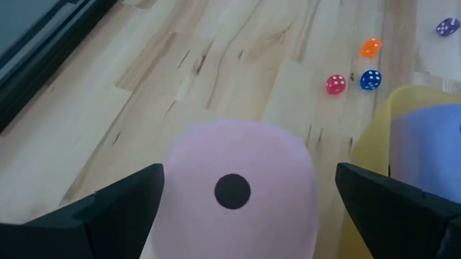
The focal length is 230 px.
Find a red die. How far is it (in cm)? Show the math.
Location: (335, 81)
Endpoints: (336, 75), (336, 93)
Span in pixels = 93 - 75 = 18 px
Physical span: about 1.8 cm
Distance = focal length * physical span / span in pixels = 230 * 1.8 / 18 = 23.0 cm
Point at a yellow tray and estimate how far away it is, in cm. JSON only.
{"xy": [412, 97], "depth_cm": 14.9}
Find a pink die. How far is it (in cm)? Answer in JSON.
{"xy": [238, 211], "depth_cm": 10.5}
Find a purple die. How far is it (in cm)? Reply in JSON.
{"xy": [449, 25], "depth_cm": 25.1}
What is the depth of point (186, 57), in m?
0.253
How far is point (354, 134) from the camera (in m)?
0.209
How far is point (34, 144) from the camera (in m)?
0.210
